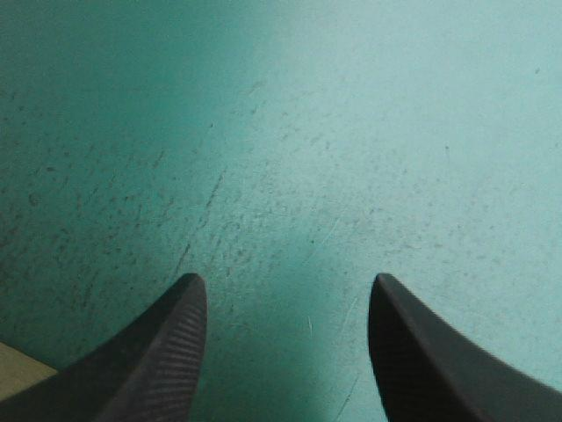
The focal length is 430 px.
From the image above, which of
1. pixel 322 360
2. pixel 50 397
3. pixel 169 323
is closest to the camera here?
pixel 50 397

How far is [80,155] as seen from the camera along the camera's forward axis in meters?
0.319

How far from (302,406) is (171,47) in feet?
0.891

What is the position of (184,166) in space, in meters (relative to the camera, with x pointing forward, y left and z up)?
(0.315, 0.069, 0.017)

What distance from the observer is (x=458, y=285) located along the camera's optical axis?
29.7cm

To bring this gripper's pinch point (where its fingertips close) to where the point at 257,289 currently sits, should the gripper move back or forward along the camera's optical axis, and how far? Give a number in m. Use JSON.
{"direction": "forward", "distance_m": 0.181}

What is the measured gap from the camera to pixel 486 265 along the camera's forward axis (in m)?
0.298

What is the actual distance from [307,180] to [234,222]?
6.1cm

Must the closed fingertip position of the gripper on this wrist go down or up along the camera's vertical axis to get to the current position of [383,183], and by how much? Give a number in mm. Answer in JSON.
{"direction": "up", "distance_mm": 37}

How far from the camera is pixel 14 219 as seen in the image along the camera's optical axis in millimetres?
316

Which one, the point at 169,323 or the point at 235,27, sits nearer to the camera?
the point at 169,323

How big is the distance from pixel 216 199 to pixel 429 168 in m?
0.153

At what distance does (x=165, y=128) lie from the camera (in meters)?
0.319

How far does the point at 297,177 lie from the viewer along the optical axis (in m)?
0.311

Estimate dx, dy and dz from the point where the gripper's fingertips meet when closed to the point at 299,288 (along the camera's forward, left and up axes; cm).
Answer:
(17.9, -1.2, -3.6)

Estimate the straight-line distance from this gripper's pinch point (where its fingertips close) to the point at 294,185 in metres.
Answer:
0.192

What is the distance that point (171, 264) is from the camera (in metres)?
0.307

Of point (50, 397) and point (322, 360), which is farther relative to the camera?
point (322, 360)

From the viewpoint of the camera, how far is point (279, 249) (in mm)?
306

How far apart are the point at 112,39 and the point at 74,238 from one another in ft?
0.494

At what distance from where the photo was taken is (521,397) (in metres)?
0.065

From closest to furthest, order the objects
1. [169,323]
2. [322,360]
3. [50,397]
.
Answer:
[50,397] < [169,323] < [322,360]

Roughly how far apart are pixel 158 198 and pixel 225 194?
0.158ft

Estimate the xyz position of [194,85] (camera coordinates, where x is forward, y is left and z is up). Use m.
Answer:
(0.322, 0.063, 0.078)

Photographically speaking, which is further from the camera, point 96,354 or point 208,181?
point 208,181

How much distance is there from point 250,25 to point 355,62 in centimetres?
8.3

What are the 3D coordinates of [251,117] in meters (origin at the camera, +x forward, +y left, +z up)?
(0.318, 0.021, 0.054)
